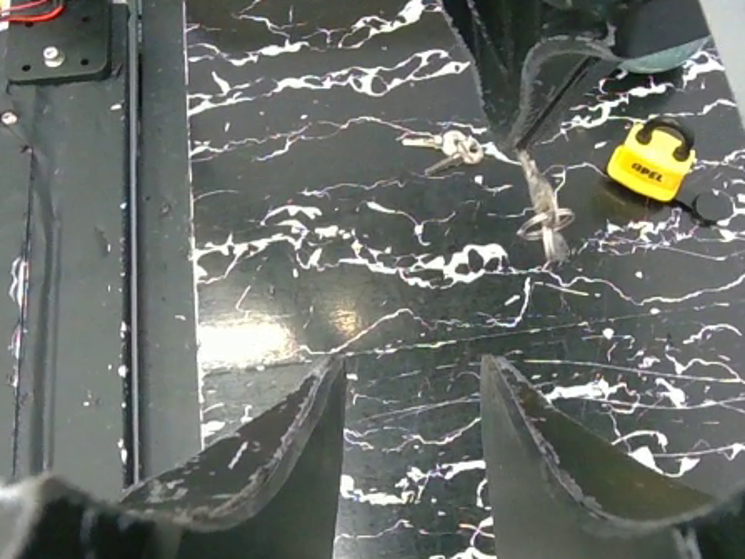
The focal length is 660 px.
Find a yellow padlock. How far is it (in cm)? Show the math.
Location: (654, 159)
Edges: (625, 140), (686, 174)
Span in pixels = sqrt((686 - 625)^2 + (174 - 140)^2) = 70 px
Real span: about 4.5 cm
Depth = focal length * real span / span in pixels = 660 * 4.5 / 70 = 42.4 cm
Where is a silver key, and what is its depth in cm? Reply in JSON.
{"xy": [460, 149], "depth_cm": 46.2}
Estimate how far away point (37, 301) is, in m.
0.40
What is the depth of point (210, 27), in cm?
49.5
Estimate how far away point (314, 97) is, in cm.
47.5
